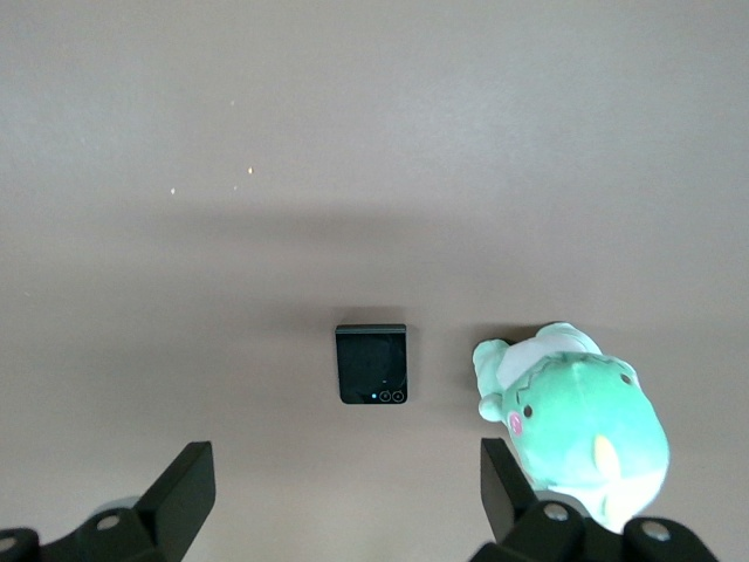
Grasp planning: width of the black phone?
a: 6.9 cm
b: 13.8 cm
a: 6.9 cm
I want to know how far the black phone is from the camera.
a: 45.1 cm
b: 21.6 cm
a: 45.1 cm
Find the real distance, not the image one, between the green plush toy at (x=576, y=410) and the black phone at (x=370, y=350).
a: 36.9 cm
b: 110.1 cm
c: 21.4 cm
d: 63.7 cm
c: 21.4 cm
Estimate how far from the lens the green plush toy is.
a: 50.5 cm
b: 159.7 cm
c: 89.8 cm
d: 28.4 cm
d: 28.4 cm
